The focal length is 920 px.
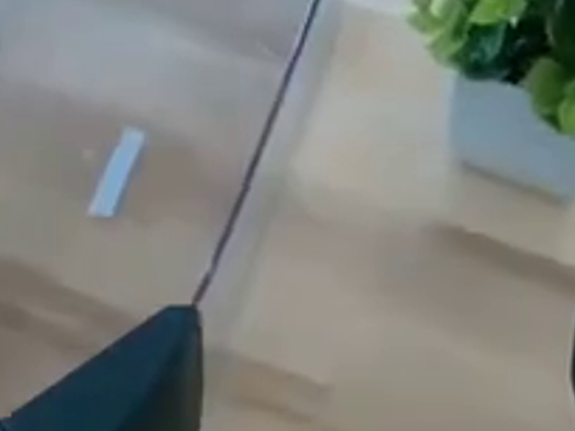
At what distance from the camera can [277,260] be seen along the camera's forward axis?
34.4cm

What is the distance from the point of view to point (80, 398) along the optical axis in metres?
0.08

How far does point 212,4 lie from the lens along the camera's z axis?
0.40 meters

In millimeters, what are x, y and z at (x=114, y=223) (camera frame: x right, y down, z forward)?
(-66, 3, 352)

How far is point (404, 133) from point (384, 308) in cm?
7.6

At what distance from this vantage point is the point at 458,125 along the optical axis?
0.34 metres

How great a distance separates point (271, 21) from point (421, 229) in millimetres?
117

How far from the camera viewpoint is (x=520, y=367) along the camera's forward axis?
323mm

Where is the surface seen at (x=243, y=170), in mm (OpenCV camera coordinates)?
(-17, -18, 362)

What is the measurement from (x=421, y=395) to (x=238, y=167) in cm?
11.4

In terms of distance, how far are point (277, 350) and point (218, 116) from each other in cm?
10.3

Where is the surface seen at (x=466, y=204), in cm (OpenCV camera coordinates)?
(7.0, -0.4, 35.4)

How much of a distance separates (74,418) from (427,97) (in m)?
0.32

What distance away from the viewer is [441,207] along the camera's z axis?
35.3 cm

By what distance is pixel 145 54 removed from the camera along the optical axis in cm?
39.0

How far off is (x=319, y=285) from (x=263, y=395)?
4.6cm

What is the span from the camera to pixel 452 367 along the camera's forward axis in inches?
12.73

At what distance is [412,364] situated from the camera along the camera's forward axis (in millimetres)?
324
